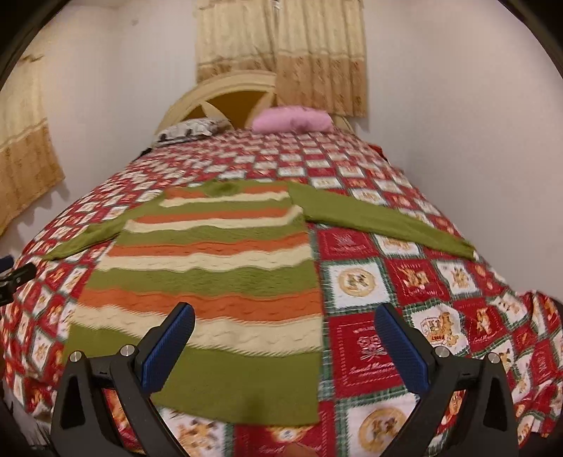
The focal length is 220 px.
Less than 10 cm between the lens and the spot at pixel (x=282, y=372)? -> No.
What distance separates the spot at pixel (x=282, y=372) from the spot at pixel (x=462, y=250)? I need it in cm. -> Around 39.3 cm.
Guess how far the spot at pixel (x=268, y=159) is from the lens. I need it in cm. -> Around 78.9 cm.
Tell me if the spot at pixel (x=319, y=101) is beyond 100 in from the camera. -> No.
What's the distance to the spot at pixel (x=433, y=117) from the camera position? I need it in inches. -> Around 47.5 in.
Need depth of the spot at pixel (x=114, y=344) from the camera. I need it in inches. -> Around 7.6 in.
